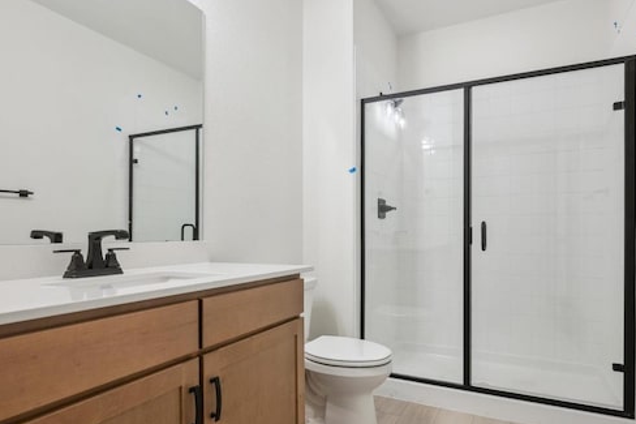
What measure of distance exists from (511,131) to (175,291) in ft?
7.03

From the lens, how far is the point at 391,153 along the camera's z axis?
262 centimetres

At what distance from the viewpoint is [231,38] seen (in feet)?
6.47

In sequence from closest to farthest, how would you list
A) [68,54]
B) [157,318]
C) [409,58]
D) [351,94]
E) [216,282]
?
[157,318]
[216,282]
[68,54]
[351,94]
[409,58]

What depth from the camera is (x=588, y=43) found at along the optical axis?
8.41ft

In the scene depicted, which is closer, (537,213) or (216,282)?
(216,282)

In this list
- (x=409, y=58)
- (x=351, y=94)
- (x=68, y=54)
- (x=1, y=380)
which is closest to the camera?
(x=1, y=380)

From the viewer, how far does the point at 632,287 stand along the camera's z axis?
1.72 m

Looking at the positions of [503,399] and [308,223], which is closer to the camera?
[503,399]

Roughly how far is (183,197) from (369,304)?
132 centimetres

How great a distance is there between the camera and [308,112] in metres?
2.50

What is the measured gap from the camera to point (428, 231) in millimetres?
2512

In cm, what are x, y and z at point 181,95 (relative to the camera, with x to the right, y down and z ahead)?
(-56, -48, 171)

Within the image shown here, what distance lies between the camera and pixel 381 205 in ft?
8.34

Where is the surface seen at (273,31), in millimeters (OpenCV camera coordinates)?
(-239, -990, 2263)

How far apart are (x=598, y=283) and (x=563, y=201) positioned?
49 cm

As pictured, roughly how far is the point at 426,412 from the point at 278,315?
127 cm

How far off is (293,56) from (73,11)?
129 centimetres

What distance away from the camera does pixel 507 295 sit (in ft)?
7.61

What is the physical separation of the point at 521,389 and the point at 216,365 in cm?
174

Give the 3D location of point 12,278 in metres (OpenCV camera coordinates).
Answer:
(-0.84, 0.19, 1.15)

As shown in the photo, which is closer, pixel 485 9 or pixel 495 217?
pixel 495 217

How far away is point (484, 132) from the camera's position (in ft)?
7.55
